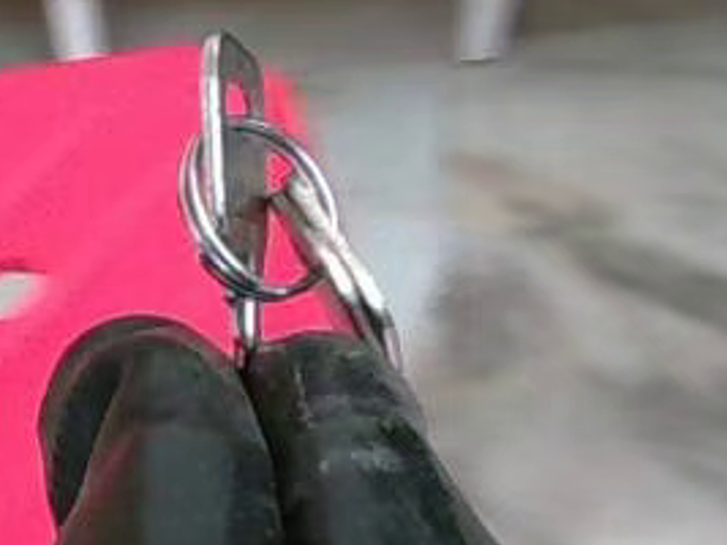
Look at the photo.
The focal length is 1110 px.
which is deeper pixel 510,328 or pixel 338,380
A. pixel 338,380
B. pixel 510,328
B.
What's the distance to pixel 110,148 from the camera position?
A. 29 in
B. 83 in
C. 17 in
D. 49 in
C.
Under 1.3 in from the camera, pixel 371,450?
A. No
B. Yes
A.
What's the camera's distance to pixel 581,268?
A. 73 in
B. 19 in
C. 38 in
C.
